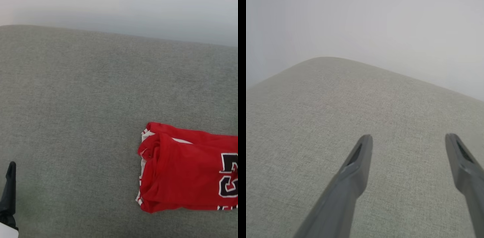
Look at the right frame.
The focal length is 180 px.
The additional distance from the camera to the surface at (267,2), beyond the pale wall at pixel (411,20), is 3.3 in.
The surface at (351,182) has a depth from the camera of 3.0 in.
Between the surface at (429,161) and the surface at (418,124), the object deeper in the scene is the surface at (418,124).
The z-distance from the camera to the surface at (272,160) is 9.2 in.
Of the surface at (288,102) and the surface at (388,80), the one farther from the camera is the surface at (388,80).
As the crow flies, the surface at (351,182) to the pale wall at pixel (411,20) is 21.8 in.
